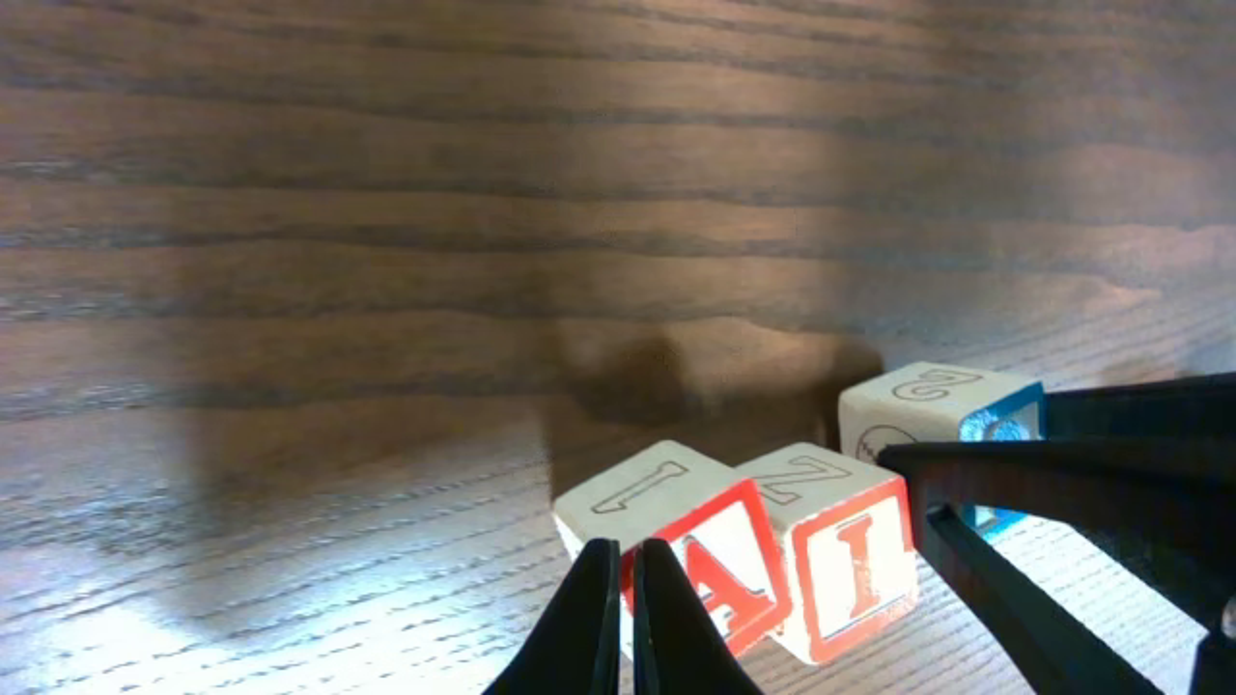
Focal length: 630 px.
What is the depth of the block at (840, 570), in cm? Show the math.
True span: about 4.1 cm
Edges: (813, 444), (857, 644)
Span in the image = sqrt((857 - 813)^2 + (644 - 444)^2) = 205 px
Depth = focal length * true span / span in the image = 630 * 4.1 / 205 = 12.6 cm
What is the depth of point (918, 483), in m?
0.123
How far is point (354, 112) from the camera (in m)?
0.105
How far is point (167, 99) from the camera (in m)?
0.094
